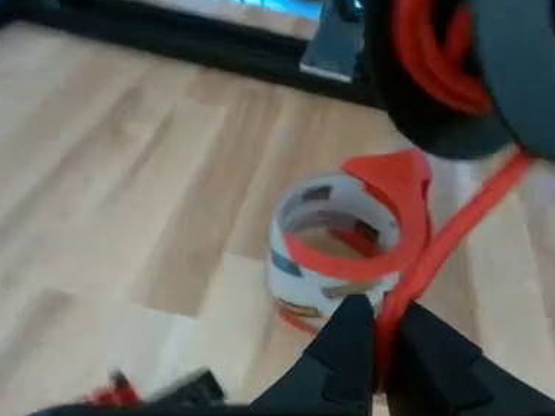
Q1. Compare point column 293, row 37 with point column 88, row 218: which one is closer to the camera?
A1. Point column 88, row 218

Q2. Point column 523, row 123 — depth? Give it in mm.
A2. 78 mm

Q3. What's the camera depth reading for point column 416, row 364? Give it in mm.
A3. 67 mm

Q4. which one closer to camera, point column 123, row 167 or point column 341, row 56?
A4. Point column 123, row 167

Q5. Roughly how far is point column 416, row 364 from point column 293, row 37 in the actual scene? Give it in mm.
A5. 449 mm

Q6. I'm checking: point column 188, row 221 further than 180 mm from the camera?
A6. Yep

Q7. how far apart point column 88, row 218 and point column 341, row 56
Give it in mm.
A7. 273 mm

